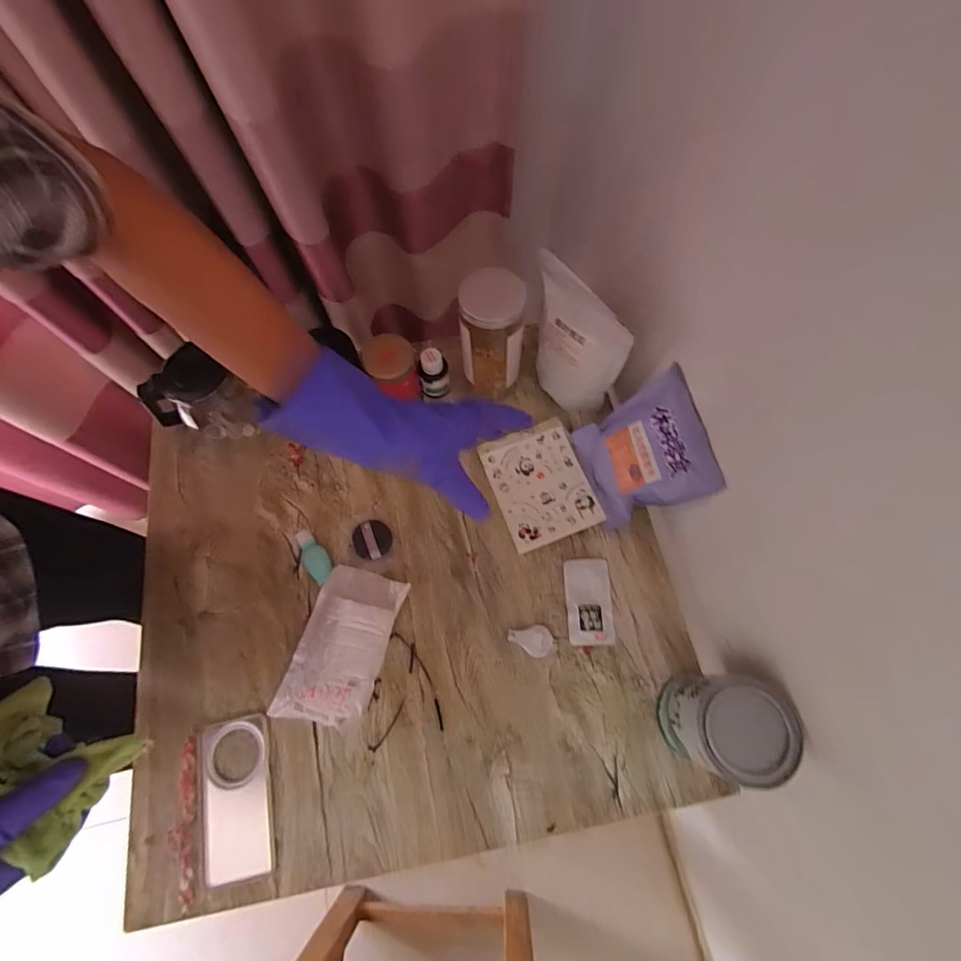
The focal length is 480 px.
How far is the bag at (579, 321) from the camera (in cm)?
63.0
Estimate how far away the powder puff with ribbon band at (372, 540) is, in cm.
64.4
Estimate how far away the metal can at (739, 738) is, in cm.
50.9
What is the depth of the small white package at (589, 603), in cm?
61.5
